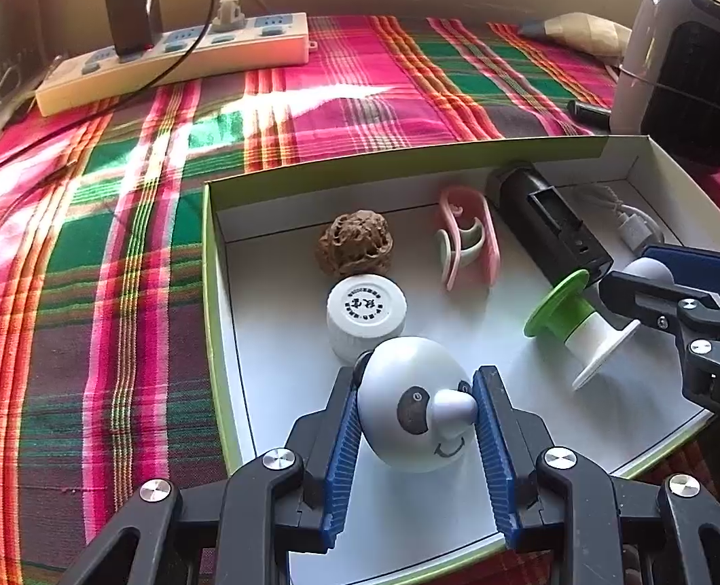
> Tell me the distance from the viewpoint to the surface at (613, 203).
18.7 cm
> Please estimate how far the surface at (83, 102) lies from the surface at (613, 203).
40.1 cm
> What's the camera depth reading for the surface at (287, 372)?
14.4 cm
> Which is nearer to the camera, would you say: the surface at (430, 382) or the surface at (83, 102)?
the surface at (430, 382)
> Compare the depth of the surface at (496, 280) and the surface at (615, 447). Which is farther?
the surface at (496, 280)
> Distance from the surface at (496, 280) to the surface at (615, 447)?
8.5 cm
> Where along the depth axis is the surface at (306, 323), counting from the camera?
15.7 cm
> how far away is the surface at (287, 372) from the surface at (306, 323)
2.2 cm
